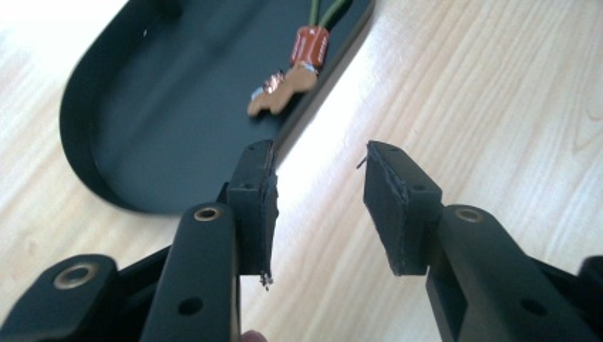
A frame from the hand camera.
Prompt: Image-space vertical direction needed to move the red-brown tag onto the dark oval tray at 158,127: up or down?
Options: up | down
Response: down

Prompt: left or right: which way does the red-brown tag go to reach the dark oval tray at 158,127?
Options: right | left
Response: left

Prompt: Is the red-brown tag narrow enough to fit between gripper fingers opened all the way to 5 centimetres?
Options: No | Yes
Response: Yes

